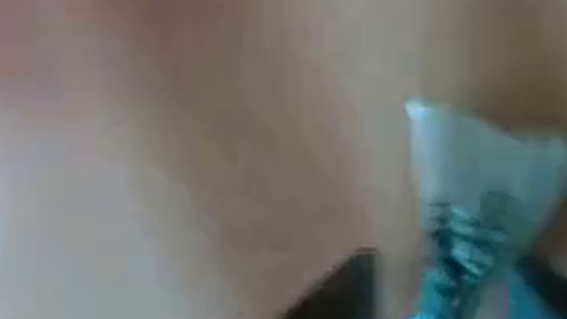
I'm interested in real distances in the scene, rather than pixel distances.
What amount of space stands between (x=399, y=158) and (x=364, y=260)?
20 mm

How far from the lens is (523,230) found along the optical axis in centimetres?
9.4

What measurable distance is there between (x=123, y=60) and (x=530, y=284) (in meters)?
0.09

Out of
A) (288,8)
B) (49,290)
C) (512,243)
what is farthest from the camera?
(49,290)

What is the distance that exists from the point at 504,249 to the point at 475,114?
0.080 ft

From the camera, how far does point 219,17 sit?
0.12 meters

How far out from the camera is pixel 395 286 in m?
0.11

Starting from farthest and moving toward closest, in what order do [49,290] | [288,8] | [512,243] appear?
1. [49,290]
2. [288,8]
3. [512,243]

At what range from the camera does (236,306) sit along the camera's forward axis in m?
0.12

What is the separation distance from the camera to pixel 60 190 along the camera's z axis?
13.5 cm

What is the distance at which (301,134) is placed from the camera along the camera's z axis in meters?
0.12

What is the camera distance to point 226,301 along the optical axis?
12.1 centimetres

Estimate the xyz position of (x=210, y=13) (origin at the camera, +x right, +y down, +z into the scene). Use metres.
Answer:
(-0.013, -0.028, 0.121)

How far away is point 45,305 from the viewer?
0.14 metres

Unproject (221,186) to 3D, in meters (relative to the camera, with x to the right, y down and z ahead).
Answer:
(-0.011, 0.005, 0.121)

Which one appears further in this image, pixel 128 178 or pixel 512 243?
pixel 128 178

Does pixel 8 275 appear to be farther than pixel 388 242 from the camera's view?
Yes

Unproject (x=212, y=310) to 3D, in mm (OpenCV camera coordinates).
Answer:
(-14, 30, 122)

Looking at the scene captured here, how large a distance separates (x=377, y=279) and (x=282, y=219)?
2.4 centimetres

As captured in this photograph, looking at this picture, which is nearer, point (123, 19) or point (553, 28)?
point (553, 28)

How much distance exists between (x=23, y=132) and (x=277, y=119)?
57 mm

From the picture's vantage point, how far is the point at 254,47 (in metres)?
0.12

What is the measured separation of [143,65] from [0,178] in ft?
0.14
